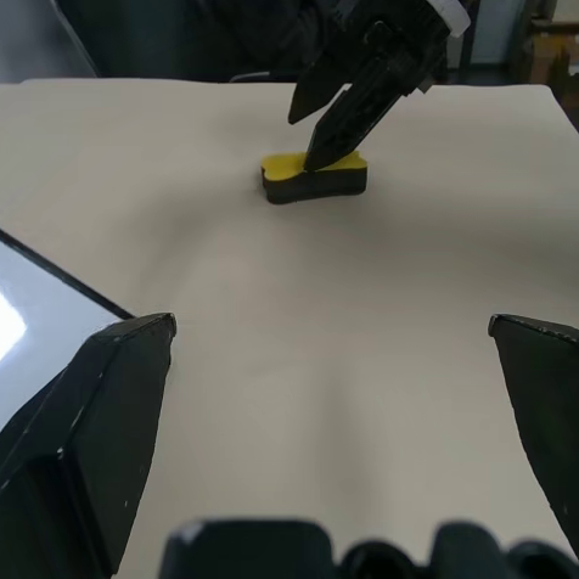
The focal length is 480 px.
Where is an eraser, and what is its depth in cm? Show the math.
Pixel: (288, 184)
Edges: (263, 181), (366, 171)
Size in pixels = √((366 − 263)² + (181 − 171)²) = 103 px
Actual size ≈ 6.8 cm
Depth = focal length × actual size / size in pixels = 480 × 6.8 / 103 = 31.7 cm
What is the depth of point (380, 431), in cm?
18.3
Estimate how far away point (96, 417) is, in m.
0.065
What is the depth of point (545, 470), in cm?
8.4
